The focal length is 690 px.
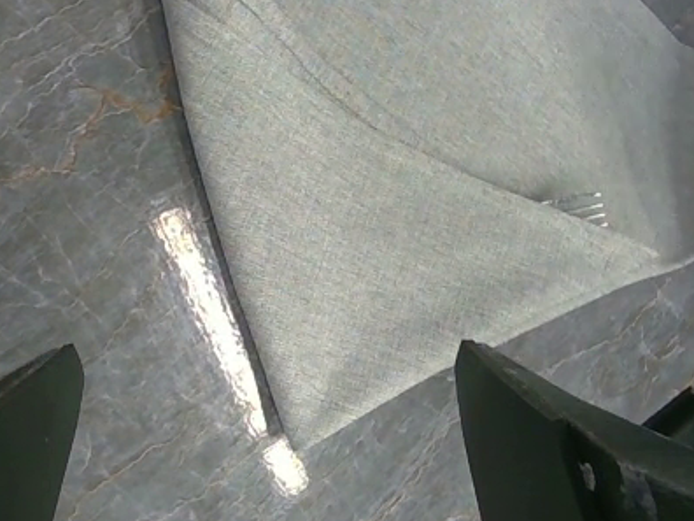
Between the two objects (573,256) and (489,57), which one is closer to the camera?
(489,57)

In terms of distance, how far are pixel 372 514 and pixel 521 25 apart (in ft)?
0.924

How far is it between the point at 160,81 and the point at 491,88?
0.613 feet

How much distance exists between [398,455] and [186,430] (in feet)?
0.399

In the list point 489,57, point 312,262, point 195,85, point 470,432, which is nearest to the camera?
point 470,432

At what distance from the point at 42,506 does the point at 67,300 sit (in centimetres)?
17.7

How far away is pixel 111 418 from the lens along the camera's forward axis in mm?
293

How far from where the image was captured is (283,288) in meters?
0.332

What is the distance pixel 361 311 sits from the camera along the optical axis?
35.5 centimetres

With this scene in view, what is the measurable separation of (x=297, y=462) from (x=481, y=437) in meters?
0.224

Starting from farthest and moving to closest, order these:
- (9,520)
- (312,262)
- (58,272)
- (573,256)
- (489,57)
(573,256), (489,57), (312,262), (58,272), (9,520)

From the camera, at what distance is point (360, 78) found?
34.7 centimetres

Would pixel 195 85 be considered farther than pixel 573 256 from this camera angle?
No

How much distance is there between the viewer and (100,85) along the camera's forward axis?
0.930 ft

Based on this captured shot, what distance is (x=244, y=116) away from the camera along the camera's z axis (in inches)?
12.39

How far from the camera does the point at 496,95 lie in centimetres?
39.2

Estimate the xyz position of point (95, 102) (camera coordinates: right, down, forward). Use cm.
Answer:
(-10.7, -6.7, 28.3)

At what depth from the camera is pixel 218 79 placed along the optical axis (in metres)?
0.307

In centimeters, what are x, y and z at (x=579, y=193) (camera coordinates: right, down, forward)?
(13.8, -4.0, 42.9)

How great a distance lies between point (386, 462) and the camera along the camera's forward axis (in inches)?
14.52

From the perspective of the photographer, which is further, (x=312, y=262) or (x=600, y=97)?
(x=600, y=97)

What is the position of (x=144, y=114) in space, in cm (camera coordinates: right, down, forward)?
(-8.8, -6.4, 29.4)

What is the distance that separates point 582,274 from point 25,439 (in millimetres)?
368
